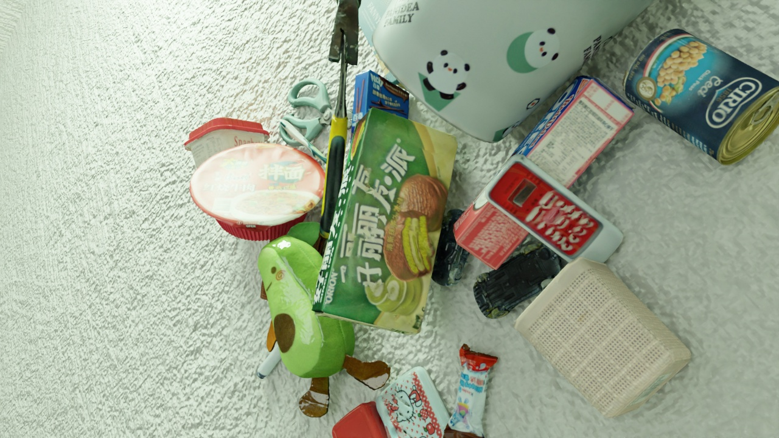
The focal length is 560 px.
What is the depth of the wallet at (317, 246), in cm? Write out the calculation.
Opposite edges: (260, 294), (325, 240)
Physical size across the line of sight ≈ 12.6 cm
Size in the image = √((325 - 260)² + (294 - 240)²) = 85 px
Distance = focal length × physical size / size in the image = 560 × 12.6 / 85 = 83.0 cm
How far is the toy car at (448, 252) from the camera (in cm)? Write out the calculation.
Opposite edges: (461, 209), (446, 286)
Physical size across the line of sight ≈ 9.0 cm
Size in the image = √((461 - 446)² + (286 - 209)²) = 78 px
Distance = focal length × physical size / size in the image = 560 × 9.0 / 78 = 64.6 cm
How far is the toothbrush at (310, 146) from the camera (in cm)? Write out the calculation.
Opposite edges: (279, 120), (346, 120)
Physical size across the line of sight ≈ 10.0 cm
Size in the image = 346 - 279 = 67 px
Distance = focal length × physical size / size in the image = 560 × 10.0 / 67 = 83.6 cm
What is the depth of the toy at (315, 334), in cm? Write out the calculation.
Opposite edges: (293, 226), (374, 390)
Physical size across the line of sight ≈ 23.8 cm
Size in the image = √((374 - 293)² + (390 - 226)²) = 183 px
Distance = focal length × physical size / size in the image = 560 × 23.8 / 183 = 72.8 cm
